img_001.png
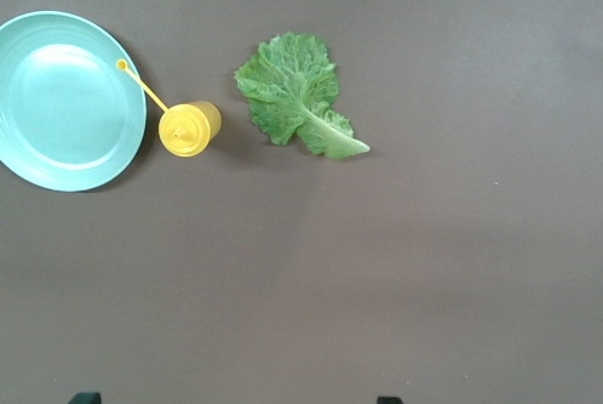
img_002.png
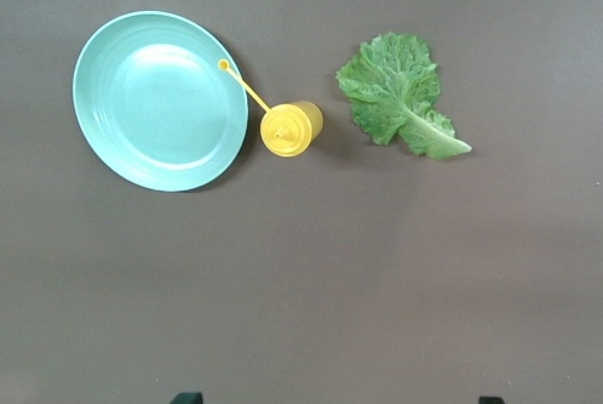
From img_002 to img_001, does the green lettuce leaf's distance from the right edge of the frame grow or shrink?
grow
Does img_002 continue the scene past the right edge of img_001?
no
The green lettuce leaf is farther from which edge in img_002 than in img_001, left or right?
left
